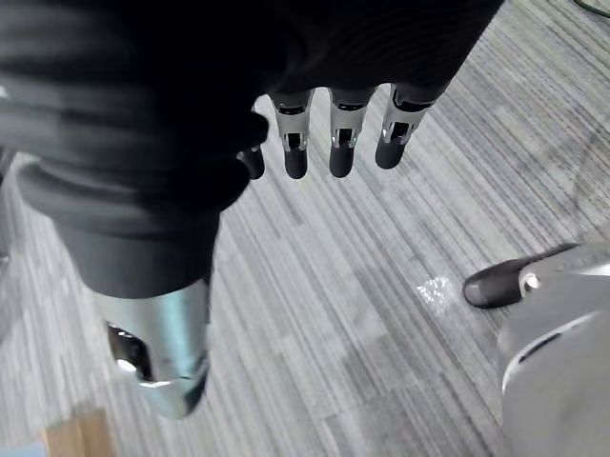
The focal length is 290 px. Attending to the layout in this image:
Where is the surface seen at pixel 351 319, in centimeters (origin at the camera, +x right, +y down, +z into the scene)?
(11.5, 17.5, 62.5)

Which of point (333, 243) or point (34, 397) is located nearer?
point (333, 243)

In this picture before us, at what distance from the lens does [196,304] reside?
0.064 meters

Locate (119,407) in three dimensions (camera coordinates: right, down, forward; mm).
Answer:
(-625, 588, 1003)

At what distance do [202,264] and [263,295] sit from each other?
0.691 m

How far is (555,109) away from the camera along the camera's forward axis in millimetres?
529

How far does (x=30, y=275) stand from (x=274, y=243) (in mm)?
1461

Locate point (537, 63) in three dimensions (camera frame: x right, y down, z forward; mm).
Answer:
(458, -338, 548)

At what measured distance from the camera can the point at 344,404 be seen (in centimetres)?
61.7

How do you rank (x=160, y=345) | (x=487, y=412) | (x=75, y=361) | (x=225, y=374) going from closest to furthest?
(x=160, y=345) < (x=487, y=412) < (x=225, y=374) < (x=75, y=361)

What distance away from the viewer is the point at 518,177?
1.789ft

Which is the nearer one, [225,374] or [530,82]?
[530,82]

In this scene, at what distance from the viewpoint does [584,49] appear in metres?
0.504

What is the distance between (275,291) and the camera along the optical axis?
720mm

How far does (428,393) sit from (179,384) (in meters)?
0.608

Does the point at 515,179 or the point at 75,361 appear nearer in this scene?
the point at 515,179

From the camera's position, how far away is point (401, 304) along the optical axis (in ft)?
1.902

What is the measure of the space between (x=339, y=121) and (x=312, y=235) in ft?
1.768

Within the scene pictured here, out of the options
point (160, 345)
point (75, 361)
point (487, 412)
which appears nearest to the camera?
point (160, 345)

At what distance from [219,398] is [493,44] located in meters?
1.046

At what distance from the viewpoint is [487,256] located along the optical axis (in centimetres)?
53.3

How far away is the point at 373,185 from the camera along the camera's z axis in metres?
0.626

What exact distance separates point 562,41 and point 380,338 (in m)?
0.665
